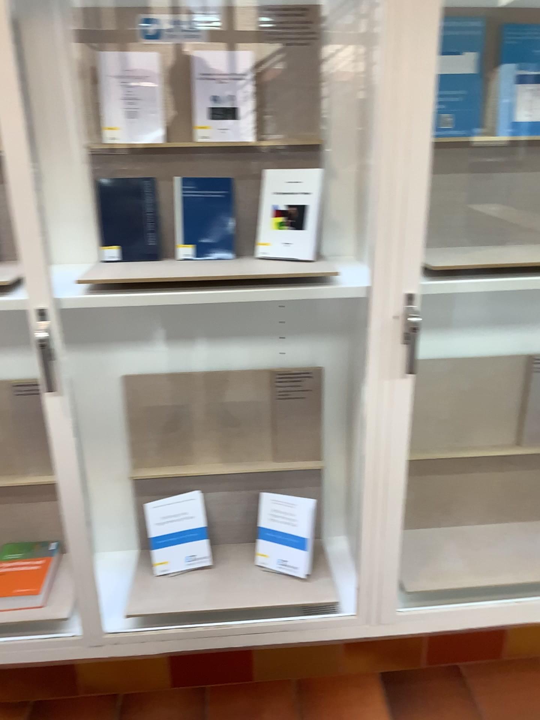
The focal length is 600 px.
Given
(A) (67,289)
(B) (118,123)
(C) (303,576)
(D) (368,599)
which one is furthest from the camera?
(C) (303,576)

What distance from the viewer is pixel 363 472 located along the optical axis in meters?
1.55

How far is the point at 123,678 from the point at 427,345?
4.31 ft

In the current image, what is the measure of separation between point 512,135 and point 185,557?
155 centimetres

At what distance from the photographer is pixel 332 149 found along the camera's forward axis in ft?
5.09

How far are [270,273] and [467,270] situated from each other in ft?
1.76

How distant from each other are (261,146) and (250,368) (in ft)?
2.08

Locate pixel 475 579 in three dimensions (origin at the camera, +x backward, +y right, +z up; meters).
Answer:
(-1.81, 0.62, -0.69)

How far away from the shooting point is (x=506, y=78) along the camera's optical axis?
1.58m

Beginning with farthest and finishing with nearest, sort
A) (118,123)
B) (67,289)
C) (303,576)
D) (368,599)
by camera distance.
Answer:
1. (303,576)
2. (368,599)
3. (118,123)
4. (67,289)

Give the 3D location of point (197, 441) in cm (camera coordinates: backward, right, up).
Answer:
(-185, -22, -28)

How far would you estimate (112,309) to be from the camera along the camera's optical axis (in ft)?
5.50

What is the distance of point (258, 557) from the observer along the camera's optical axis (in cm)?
182

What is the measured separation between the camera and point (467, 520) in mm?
2018

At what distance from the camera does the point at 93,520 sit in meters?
1.90

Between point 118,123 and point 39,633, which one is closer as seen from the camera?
point 118,123

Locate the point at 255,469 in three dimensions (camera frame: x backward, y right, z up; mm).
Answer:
(-1897, -41, -373)

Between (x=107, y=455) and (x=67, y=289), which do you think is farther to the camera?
(x=107, y=455)

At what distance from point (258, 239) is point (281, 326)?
31cm

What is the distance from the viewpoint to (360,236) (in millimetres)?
1357

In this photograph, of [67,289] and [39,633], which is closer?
[67,289]

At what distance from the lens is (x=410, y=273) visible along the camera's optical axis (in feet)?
4.65

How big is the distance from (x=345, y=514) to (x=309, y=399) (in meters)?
0.36
